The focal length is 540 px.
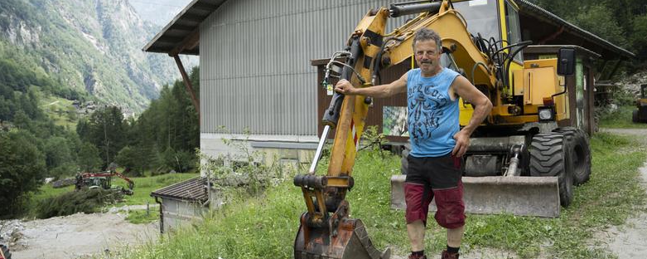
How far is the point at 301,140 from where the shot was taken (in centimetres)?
2039

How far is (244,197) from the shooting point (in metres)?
9.79

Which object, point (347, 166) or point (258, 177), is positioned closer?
point (347, 166)

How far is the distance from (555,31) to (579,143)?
10467 mm

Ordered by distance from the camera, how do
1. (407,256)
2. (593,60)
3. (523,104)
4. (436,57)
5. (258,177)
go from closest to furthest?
(436,57)
(407,256)
(523,104)
(258,177)
(593,60)

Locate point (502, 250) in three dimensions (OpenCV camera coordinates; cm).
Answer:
(174, 117, 524)

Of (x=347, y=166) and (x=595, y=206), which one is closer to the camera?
(x=347, y=166)

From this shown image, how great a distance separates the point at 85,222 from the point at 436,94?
119ft

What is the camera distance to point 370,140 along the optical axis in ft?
43.1

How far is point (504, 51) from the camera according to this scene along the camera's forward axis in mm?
7572

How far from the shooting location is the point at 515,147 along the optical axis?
24.8 feet

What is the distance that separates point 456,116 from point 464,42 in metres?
2.56

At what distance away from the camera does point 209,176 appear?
12.3 meters

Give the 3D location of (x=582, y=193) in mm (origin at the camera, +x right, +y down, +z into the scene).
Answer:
(3896, 952, 8117)

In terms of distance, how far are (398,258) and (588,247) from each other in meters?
1.87

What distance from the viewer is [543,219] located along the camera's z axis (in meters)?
6.16

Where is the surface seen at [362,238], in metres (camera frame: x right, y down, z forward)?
(0.31, 0.87, 4.34)

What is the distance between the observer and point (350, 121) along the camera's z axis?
4559 mm

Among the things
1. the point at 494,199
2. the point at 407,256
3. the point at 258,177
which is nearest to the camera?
the point at 407,256

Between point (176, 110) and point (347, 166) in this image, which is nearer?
point (347, 166)

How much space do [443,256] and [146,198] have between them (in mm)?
50515

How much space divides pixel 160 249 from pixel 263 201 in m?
2.82

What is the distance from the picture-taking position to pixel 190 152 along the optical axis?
71.9m
